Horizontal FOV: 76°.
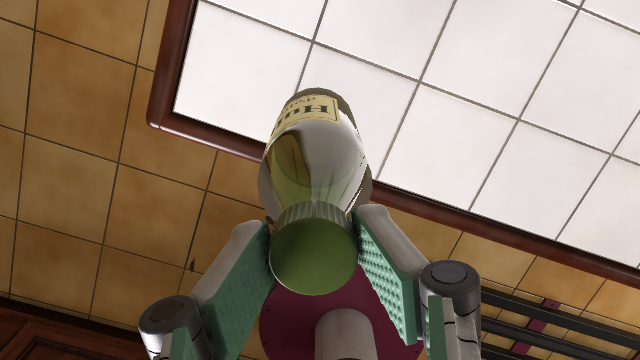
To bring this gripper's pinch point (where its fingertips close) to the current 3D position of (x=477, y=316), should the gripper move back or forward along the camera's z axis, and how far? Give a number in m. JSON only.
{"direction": "back", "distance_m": 0.047}

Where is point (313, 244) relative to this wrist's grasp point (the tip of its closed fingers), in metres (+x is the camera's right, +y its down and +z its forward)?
(0.000, -0.004, -0.008)

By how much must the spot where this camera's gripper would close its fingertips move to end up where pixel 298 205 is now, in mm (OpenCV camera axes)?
(-6, -18, 1)

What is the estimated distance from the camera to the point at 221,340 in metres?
0.121

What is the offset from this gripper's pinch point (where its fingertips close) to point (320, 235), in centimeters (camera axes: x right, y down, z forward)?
(0.3, -0.8, -0.9)

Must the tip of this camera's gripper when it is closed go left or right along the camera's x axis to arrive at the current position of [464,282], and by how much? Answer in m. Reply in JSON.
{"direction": "right", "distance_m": 0.040}

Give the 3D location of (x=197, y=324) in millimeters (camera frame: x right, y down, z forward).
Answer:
(-34, 40, 115)

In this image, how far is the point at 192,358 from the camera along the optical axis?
106 millimetres

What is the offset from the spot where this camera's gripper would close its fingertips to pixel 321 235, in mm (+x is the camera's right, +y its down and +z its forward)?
(3, -8, -9)

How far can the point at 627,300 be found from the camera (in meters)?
1.428

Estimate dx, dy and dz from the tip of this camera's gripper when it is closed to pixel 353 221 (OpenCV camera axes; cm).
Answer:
(1.5, -1.2, 0.0)

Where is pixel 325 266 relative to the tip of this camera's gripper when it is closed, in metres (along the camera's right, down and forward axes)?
(0.004, 0.004, -0.004)

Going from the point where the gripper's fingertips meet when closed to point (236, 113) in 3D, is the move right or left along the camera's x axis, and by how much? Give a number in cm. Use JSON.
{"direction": "left", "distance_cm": 8.1}

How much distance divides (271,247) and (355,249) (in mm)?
30

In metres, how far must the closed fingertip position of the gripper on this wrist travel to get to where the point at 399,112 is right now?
0.285

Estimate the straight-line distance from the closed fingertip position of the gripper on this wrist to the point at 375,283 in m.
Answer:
0.026

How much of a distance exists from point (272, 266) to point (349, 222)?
0.108 feet

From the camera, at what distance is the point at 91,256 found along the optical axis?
1.356 meters

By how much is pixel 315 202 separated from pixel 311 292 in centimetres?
3.4

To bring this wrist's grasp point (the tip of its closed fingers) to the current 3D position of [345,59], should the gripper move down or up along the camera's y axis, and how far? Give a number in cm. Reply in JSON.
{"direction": "up", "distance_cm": 14.2}
